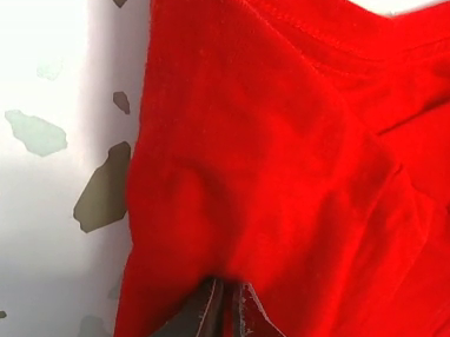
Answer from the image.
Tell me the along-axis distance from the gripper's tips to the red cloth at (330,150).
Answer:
0.038 metres
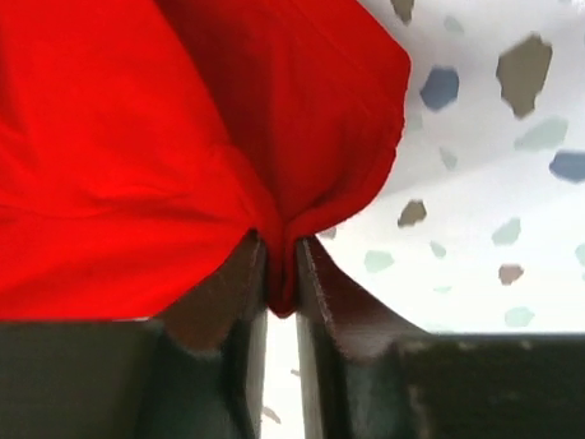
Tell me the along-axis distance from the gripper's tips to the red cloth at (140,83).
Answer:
0.066 metres
